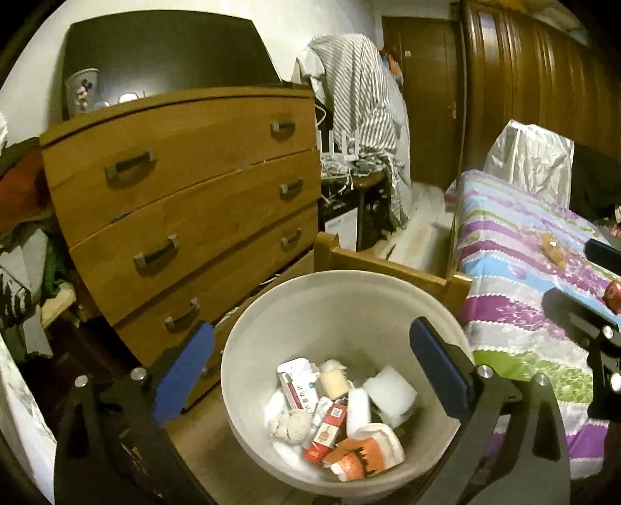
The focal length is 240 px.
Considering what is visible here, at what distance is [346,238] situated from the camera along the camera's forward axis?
109.8 cm

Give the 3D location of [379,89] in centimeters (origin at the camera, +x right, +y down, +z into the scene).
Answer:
(39.2, -99.2, 111.4)

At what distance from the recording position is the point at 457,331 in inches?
8.14

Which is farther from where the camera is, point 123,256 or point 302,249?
point 302,249

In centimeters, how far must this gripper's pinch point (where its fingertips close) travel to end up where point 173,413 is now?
8.8

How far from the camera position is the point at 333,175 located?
1032mm

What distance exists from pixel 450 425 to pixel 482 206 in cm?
65.5

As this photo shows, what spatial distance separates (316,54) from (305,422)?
166.5cm

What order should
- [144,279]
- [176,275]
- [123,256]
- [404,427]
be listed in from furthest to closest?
[176,275] → [144,279] → [123,256] → [404,427]

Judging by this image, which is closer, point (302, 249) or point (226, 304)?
point (226, 304)

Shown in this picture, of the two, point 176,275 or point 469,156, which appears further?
point 469,156

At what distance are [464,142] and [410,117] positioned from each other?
25.55 inches

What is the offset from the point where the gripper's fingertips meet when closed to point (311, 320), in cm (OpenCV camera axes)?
(-0.2, 5.2, 18.9)

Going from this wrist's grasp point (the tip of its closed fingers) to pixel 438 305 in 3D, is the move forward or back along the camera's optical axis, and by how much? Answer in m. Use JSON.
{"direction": "forward", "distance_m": 0.104}

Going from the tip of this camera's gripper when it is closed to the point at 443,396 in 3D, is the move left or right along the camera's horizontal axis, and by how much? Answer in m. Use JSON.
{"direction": "right", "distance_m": 0.050}

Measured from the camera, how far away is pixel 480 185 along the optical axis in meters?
0.80

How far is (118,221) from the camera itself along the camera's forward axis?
0.32 m

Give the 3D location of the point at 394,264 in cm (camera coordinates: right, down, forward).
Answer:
(12.1, 1.1, 33.8)

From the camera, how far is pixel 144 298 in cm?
40.2

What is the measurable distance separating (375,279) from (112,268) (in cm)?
45.4

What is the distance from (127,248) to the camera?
34.8 cm

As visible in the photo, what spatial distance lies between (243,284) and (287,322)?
1.345ft

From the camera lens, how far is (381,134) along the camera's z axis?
1194 millimetres

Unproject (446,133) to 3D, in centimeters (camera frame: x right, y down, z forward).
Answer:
(144.5, -133.7, 203.0)

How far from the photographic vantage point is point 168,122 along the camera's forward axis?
0.34 m

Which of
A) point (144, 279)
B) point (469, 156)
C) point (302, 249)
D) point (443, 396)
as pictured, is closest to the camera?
point (443, 396)

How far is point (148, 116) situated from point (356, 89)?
1.20 metres
